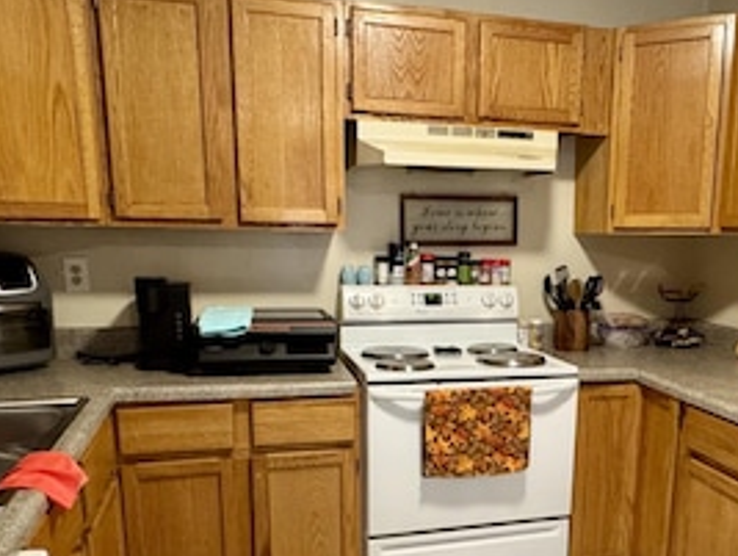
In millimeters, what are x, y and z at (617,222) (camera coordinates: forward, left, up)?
(2709, -984, 201)

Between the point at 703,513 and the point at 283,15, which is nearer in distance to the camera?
the point at 703,513

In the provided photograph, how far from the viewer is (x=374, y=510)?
90.8 inches

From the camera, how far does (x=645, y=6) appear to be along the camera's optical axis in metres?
3.06

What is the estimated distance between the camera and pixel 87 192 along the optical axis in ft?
8.08

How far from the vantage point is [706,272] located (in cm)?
302

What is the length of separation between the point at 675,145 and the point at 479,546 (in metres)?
1.63

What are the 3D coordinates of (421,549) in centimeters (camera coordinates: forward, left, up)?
(234, -19, -94)

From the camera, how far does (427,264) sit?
2.88 metres

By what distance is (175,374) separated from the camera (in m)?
2.43

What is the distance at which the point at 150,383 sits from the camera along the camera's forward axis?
7.58 ft

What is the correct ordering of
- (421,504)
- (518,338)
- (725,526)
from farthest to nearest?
(518,338) → (421,504) → (725,526)

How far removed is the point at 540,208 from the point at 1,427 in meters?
2.09

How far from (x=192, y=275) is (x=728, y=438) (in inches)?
78.7

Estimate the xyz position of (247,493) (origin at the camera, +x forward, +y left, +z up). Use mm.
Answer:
(2313, 374, -713)

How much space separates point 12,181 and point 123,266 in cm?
56

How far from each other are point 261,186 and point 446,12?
0.89 meters

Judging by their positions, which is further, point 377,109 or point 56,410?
point 377,109

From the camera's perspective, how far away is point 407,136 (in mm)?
2570

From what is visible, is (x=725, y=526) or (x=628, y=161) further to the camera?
(x=628, y=161)

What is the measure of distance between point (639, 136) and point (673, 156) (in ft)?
0.50

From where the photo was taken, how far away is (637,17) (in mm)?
3059

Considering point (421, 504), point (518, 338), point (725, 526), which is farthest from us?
point (518, 338)
